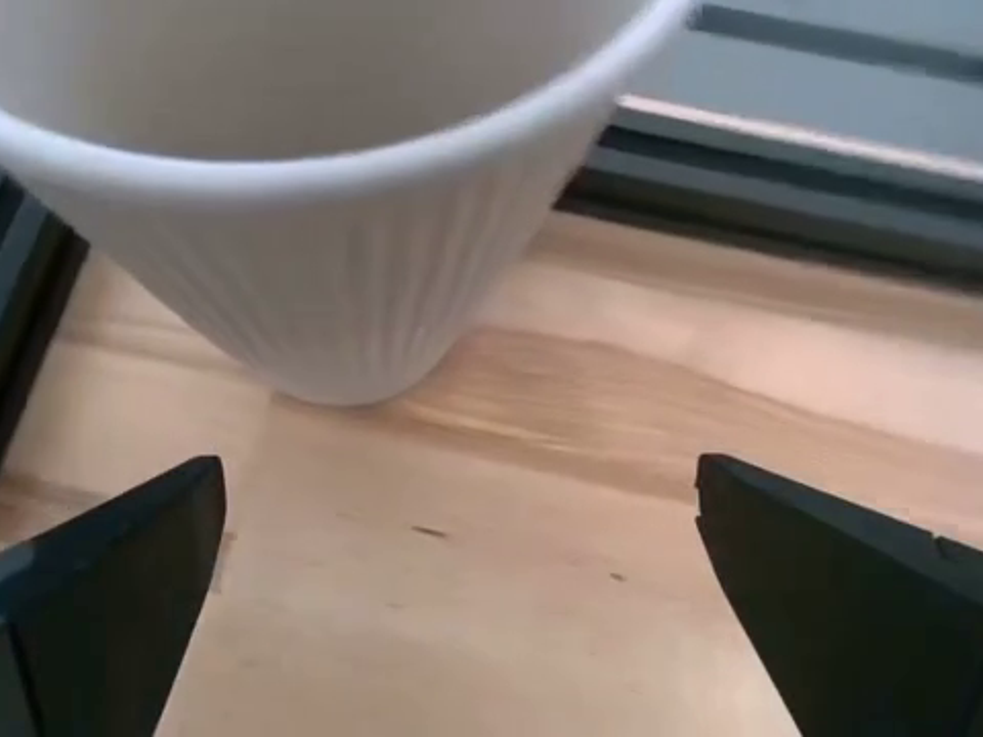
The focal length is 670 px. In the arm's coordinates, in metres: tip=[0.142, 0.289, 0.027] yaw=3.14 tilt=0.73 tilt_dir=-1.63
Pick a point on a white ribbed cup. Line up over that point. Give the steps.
White ribbed cup: at (300, 185)
Spot straight below the gripper: (444, 526)
Error right in the picture ≈ -0.022 m
Error up in the picture ≈ 0.013 m
Picture right, in the arm's axes = (cos(yaw), sin(yaw)) = (cos(3.14), sin(3.14)) = (-1.000, 0.002)
Picture up, in the arm's axes = (-sin(yaw), cos(yaw)) = (-0.002, -1.000)
Move = error right × picture right + error up × picture up = -0.022 × (-1.000, 0.002) + 0.013 × (-0.002, -1.000) = (0.022, -0.013) m
Goal = tip + move = (0.142, 0.289) + (0.022, -0.013) = (0.164, 0.276) m
Distance to move = √(0.022² + (-0.013)²) = 0.026 m
Lined up to begin with (within 0.02 m)? 0.026 ≥ 0.02, so no
